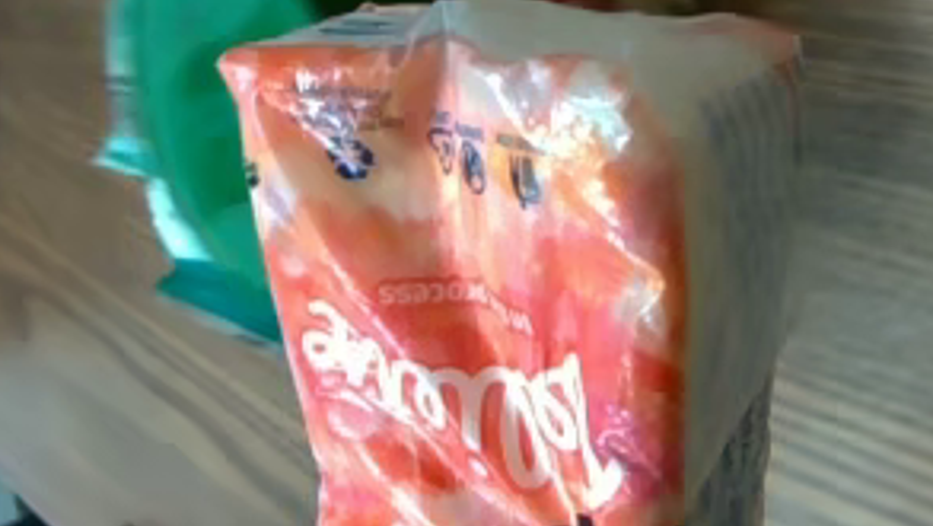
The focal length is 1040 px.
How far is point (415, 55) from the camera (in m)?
0.092
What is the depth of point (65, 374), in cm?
52.1
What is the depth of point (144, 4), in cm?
17.1
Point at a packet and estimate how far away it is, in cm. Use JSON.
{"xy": [523, 154], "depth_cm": 8.6}
